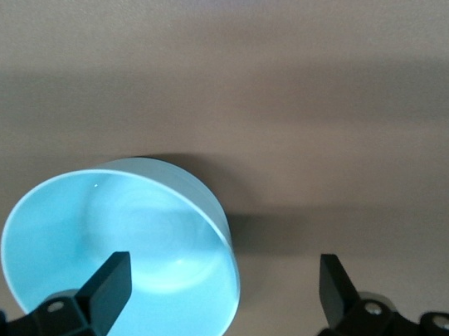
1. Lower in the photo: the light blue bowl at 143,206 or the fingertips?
In the photo, the fingertips appear lower than the light blue bowl at 143,206.
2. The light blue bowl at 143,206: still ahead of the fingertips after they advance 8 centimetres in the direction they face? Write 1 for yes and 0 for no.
0
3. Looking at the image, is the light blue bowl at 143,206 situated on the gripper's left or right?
The light blue bowl at 143,206? left.
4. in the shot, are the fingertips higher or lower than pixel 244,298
In the shot, the fingertips appear higher than pixel 244,298.
